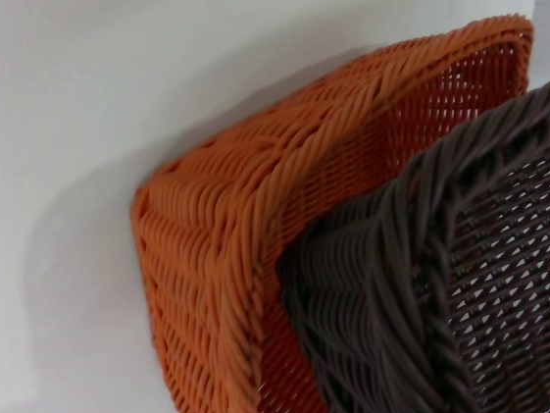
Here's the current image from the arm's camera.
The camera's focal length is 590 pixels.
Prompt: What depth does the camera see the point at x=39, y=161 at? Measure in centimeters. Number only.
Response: 22.4

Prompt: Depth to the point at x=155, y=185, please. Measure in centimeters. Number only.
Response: 25.1

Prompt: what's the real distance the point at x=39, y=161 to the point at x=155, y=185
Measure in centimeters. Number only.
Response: 4.6

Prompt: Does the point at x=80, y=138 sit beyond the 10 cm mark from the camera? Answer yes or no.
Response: yes

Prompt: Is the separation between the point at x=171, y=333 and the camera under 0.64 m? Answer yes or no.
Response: yes

